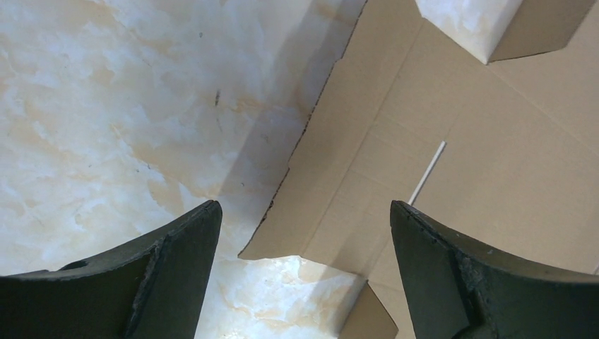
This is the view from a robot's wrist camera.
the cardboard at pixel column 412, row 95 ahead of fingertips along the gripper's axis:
9.1 centimeters.
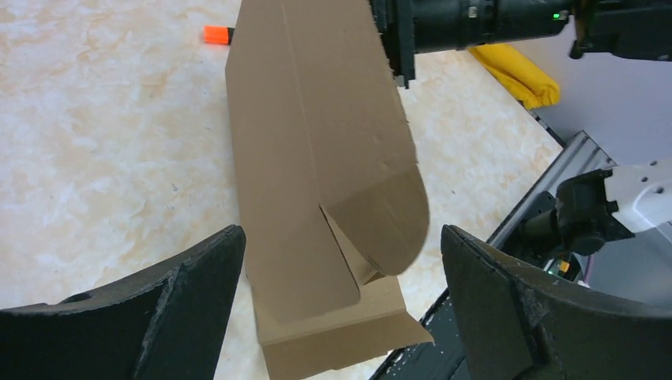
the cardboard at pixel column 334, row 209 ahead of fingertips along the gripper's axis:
2.8 centimeters.
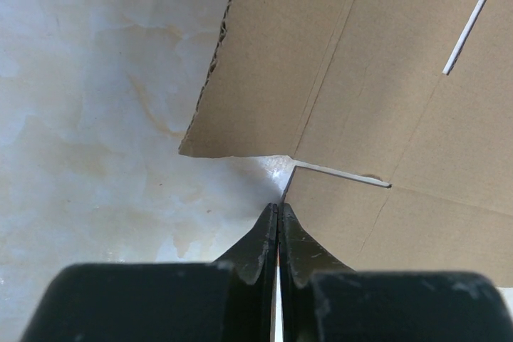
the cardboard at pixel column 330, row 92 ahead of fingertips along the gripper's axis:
3.2 centimeters.
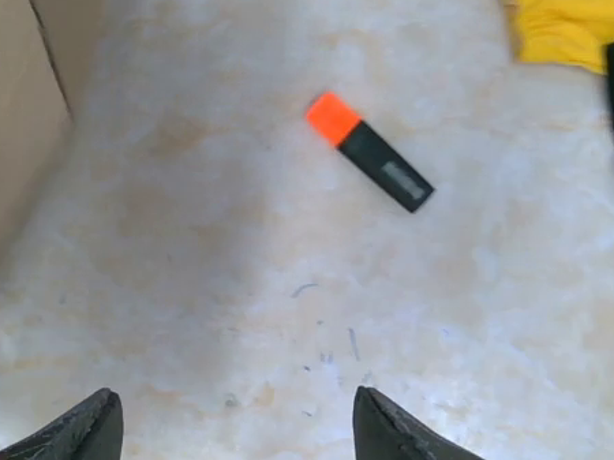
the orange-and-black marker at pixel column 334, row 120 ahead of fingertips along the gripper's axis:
29.6 centimeters.
